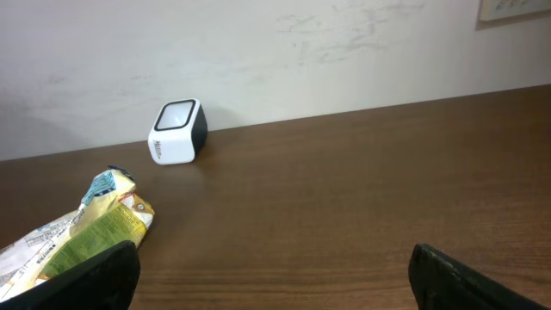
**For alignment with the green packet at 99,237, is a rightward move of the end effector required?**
No

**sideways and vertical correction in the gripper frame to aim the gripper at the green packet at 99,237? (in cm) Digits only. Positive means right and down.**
-19.5, 14.2

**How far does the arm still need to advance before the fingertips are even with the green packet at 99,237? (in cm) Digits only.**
17.0

